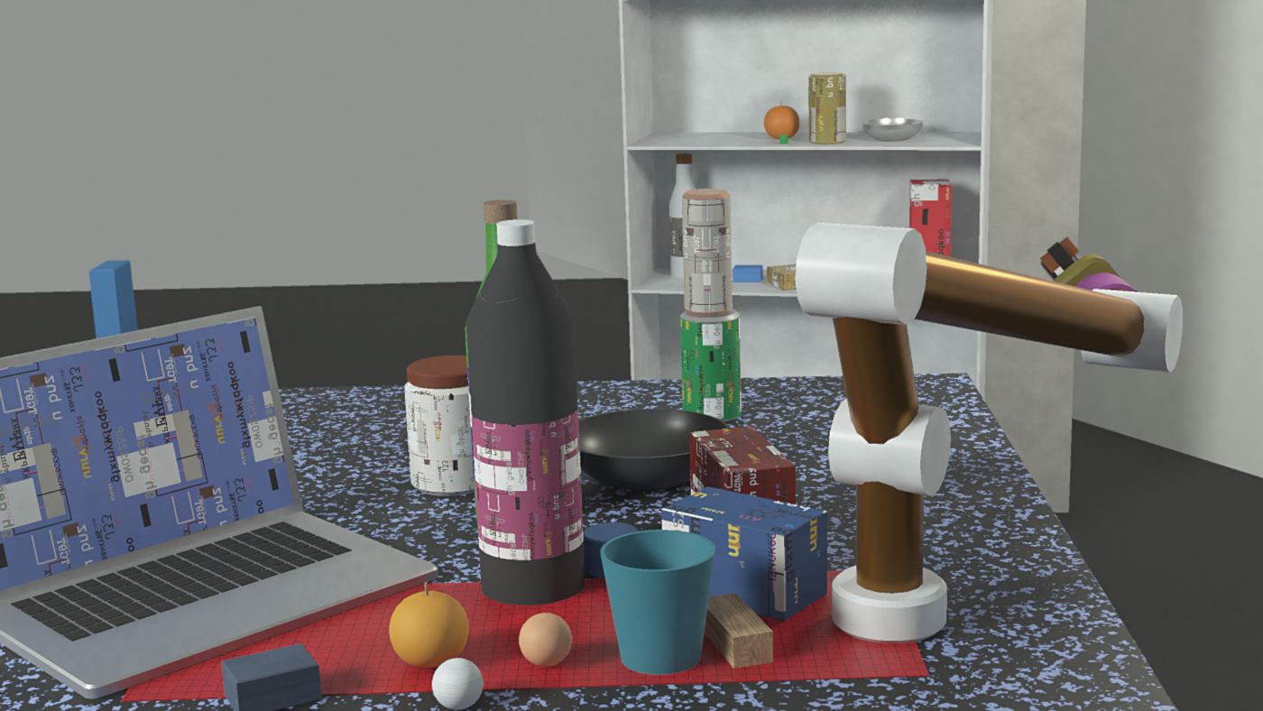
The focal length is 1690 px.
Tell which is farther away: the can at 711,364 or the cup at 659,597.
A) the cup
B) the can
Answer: B) the can
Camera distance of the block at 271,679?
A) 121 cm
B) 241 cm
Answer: A) 121 cm
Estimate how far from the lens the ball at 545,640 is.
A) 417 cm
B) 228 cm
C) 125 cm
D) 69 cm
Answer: C) 125 cm
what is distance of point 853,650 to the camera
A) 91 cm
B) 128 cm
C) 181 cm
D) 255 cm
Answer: B) 128 cm
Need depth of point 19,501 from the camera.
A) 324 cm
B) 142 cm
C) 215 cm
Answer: B) 142 cm
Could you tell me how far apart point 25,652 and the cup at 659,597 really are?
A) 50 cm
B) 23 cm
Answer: A) 50 cm
